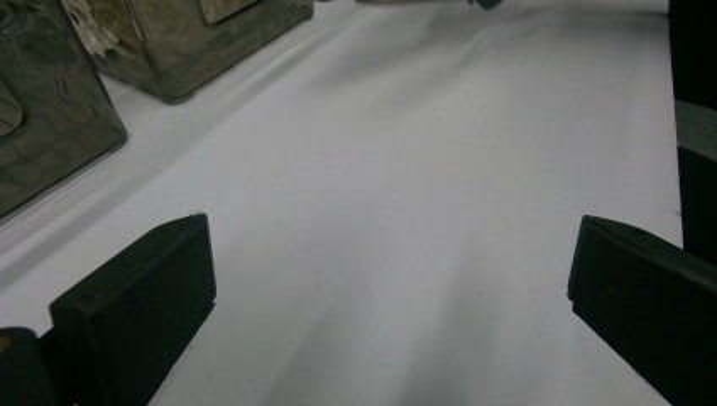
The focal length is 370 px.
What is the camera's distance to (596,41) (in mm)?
296

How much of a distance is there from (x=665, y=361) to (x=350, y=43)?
0.858ft

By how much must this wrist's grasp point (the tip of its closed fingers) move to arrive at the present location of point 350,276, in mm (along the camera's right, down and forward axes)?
(-13, 22, 35)

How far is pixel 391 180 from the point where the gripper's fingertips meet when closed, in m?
0.074

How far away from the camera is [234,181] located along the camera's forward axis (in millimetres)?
178

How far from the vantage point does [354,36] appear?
0.280 m

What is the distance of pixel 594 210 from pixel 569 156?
38mm

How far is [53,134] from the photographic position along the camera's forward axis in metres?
0.158

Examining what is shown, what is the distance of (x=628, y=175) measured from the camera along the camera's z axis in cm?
19.7

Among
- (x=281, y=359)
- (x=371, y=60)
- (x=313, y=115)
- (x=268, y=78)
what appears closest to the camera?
(x=281, y=359)

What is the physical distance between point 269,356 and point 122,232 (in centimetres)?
8.6

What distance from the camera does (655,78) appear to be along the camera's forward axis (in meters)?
0.262

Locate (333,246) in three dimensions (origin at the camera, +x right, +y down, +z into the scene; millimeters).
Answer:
(-11, 18, 158)

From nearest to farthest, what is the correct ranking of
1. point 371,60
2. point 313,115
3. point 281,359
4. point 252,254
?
1. point 281,359
2. point 252,254
3. point 313,115
4. point 371,60

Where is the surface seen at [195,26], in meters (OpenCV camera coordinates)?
(-0.090, -0.097, 0.200)

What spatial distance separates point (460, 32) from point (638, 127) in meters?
0.145

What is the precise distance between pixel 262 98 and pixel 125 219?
10.3cm

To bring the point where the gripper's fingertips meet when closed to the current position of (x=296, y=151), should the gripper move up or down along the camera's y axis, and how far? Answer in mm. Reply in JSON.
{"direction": "up", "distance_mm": 35}

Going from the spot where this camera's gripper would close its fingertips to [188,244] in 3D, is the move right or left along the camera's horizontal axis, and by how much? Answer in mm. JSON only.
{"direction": "left", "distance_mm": 45}

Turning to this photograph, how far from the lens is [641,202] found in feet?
0.604

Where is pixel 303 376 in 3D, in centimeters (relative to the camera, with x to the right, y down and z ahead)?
(-1.9, 5.9, 12.4)

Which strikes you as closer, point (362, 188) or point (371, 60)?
point (362, 188)

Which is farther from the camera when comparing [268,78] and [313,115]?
[268,78]

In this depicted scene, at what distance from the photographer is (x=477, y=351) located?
0.132m

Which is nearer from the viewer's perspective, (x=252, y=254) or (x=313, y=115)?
(x=252, y=254)

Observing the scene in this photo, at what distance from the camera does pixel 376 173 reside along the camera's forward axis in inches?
7.37

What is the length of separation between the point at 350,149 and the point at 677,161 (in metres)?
0.184
